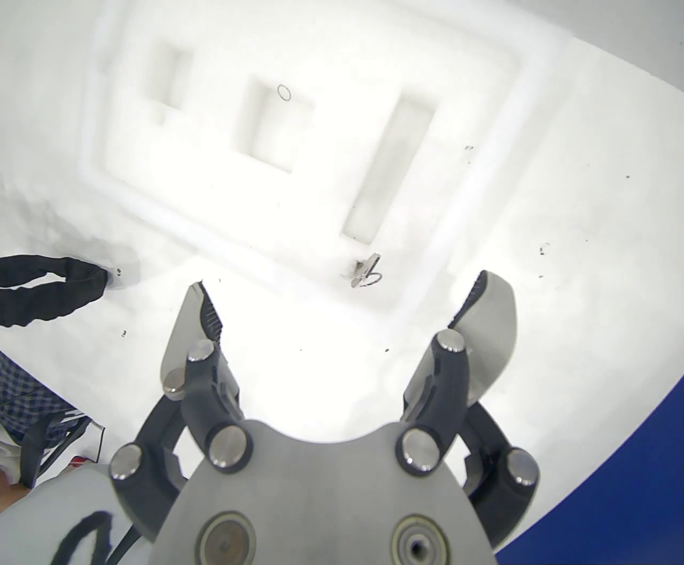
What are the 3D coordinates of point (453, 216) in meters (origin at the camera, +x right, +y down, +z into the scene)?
(0.076, -0.035, 0.160)

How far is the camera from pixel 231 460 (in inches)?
2.12

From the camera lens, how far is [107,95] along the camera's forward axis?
18.5 centimetres

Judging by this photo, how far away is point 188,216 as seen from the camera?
19.9 cm

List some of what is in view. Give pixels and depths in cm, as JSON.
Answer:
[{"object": "foam tray", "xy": [499, 160], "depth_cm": 14.5}, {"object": "key", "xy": [368, 271], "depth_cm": 18.3}]

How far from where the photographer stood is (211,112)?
0.587ft

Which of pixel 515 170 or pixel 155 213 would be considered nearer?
pixel 515 170

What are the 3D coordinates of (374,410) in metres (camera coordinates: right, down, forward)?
(0.041, 0.141, 0.254)

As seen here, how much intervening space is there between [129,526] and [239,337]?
1.381 ft

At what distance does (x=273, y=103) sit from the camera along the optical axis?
0.170 meters

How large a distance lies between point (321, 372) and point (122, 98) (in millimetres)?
288

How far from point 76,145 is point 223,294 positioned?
0.730 feet

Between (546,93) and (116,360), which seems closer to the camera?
(546,93)

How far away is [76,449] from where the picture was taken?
2.405 ft

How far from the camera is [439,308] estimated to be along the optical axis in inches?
8.32

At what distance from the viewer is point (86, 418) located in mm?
689

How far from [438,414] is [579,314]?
8.09 inches

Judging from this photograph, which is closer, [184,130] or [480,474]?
[480,474]
